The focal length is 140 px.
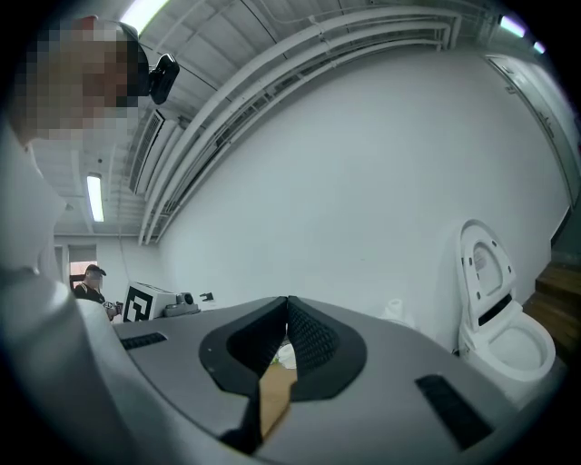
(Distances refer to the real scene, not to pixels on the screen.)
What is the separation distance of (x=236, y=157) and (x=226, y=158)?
18.4 centimetres

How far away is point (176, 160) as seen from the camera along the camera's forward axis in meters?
1.226

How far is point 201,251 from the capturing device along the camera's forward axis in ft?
5.221

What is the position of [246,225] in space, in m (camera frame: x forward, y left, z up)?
(1.216, 0.402, 0.044)

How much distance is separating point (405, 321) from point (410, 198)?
667 mm

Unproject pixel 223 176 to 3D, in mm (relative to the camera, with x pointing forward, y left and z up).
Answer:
(1403, 755, 609)

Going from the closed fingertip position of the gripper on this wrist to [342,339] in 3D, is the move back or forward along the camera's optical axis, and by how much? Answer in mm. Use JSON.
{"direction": "back", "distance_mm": 54}

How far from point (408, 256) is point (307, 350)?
89.9 cm

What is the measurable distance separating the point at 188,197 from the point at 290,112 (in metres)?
1.848

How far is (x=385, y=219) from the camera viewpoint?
2.375 ft

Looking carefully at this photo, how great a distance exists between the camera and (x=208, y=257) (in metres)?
1.509

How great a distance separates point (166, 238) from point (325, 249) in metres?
3.141

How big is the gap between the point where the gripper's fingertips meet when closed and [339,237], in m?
0.808

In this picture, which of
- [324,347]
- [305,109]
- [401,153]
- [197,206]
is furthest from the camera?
[197,206]

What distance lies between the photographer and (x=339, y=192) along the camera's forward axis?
2.790 ft

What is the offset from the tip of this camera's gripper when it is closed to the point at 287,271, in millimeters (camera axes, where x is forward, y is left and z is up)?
(906, 18, -255)

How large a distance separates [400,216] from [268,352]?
91.7 cm

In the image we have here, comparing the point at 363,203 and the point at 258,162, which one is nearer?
the point at 363,203

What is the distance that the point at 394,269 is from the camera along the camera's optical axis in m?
0.689

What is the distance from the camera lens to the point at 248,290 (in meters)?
1.195

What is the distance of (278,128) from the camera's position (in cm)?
108.6

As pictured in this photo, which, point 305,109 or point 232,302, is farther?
point 232,302

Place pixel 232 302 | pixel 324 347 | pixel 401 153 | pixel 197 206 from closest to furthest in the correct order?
1. pixel 324 347
2. pixel 401 153
3. pixel 232 302
4. pixel 197 206

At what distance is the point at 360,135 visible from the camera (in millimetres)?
779

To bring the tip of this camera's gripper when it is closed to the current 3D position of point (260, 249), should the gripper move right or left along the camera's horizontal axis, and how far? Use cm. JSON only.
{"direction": "left", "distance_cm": 25.1}

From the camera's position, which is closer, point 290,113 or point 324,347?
point 324,347

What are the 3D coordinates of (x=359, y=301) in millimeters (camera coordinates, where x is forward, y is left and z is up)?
(768, -445, -459)
